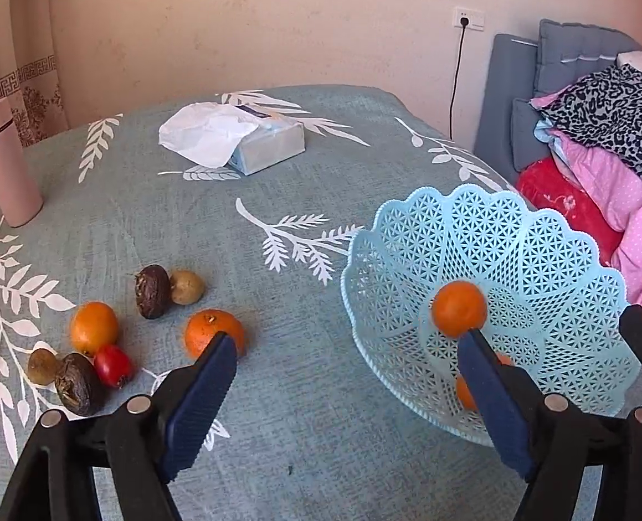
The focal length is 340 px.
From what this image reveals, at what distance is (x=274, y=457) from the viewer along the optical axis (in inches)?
6.75

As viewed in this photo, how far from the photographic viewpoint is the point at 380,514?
0.143m

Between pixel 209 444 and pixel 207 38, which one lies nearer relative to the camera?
pixel 209 444

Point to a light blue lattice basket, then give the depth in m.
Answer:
[544,254], 0.248 m

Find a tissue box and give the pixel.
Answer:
(262, 143)

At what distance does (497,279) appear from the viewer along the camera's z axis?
263 millimetres

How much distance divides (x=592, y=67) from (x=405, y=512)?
1878 millimetres

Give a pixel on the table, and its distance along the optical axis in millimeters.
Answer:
(294, 431), 184 millimeters

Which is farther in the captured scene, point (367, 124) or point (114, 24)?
point (114, 24)

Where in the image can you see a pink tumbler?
(7, 166)

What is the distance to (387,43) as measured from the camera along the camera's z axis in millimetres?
1063

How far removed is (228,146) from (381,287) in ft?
0.743

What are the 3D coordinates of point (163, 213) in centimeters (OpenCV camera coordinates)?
(-16.4, -4.6, 32.4)

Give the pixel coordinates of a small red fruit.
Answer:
(113, 365)

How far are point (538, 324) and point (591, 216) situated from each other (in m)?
1.169

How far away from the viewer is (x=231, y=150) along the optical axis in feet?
1.111

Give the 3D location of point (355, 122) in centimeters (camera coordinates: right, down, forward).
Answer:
(5.1, -21.3, 49.3)

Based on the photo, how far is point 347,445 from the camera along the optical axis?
0.582 feet

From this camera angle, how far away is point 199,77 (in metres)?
0.942

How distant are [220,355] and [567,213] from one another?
1414 millimetres

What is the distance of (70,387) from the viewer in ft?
0.538

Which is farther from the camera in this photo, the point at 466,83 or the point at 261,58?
the point at 466,83
